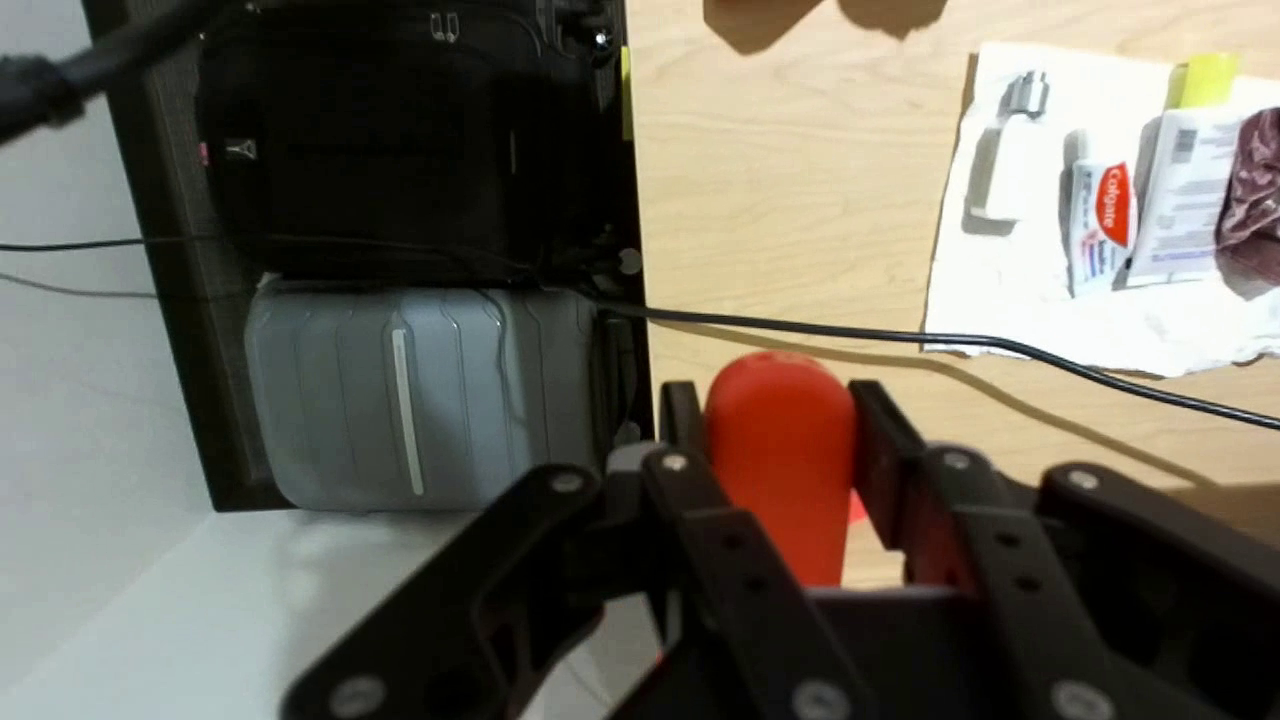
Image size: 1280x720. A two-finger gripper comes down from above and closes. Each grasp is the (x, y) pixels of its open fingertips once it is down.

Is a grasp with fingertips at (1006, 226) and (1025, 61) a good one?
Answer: Yes

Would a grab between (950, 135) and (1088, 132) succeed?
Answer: Yes

